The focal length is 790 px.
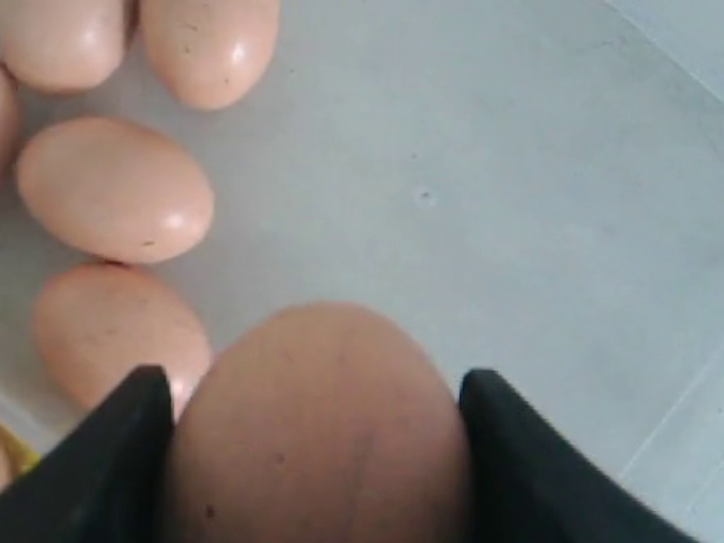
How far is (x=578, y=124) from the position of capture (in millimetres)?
282

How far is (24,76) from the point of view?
0.736 ft

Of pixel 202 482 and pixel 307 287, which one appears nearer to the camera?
pixel 202 482

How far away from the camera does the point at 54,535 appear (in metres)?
0.07

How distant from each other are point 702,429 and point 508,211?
0.10 metres

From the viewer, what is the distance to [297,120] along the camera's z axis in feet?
0.89

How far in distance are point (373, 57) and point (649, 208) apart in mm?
110

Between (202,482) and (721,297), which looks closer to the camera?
(202,482)

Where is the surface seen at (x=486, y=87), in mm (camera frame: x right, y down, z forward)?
(44, -65, 278)

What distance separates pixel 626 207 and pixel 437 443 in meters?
0.21

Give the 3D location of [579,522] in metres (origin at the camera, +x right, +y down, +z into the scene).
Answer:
(0.021, 0.024, 0.081)

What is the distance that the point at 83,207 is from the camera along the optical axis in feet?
0.72

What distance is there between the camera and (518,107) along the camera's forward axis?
0.28m

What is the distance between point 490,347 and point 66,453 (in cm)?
20.2

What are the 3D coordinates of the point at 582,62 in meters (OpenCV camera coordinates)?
(0.078, -0.075, 0.283)

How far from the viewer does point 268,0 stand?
0.749 ft

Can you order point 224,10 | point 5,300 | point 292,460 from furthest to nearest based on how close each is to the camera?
point 5,300 → point 224,10 → point 292,460

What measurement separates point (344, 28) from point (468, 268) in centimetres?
9.4

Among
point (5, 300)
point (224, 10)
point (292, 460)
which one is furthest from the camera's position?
point (5, 300)

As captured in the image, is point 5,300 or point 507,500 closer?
point 507,500

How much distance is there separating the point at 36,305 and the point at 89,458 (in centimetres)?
16.0

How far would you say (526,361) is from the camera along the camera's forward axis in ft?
0.91

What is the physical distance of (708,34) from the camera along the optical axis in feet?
0.95
